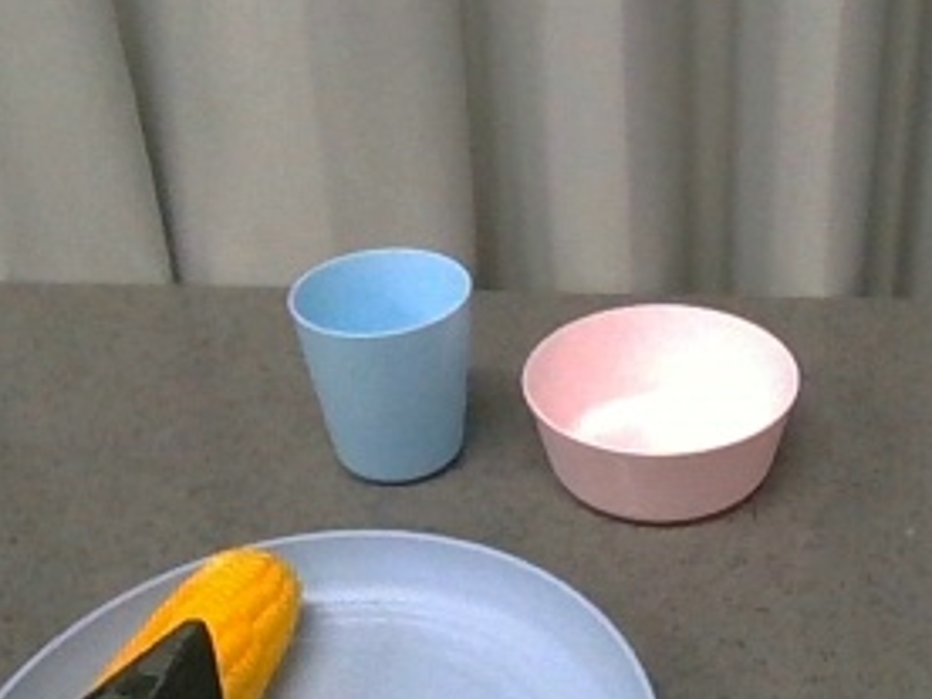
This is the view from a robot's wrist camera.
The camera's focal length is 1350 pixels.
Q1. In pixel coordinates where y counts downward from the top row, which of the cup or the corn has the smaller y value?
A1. The cup

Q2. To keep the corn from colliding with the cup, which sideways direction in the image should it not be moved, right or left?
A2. Right

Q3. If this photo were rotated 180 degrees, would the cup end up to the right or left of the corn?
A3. Left

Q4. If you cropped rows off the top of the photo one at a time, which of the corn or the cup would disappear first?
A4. The cup

